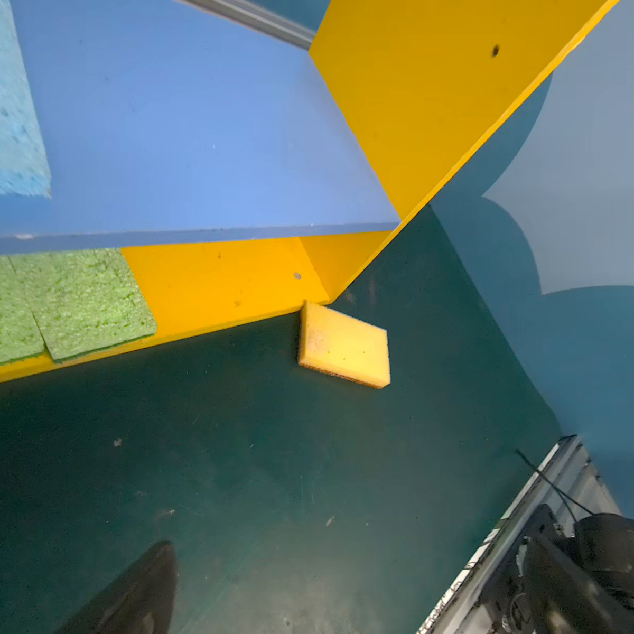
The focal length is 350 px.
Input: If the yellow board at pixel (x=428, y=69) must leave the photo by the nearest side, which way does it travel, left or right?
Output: Right
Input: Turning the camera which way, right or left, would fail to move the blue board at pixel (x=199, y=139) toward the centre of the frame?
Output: Right
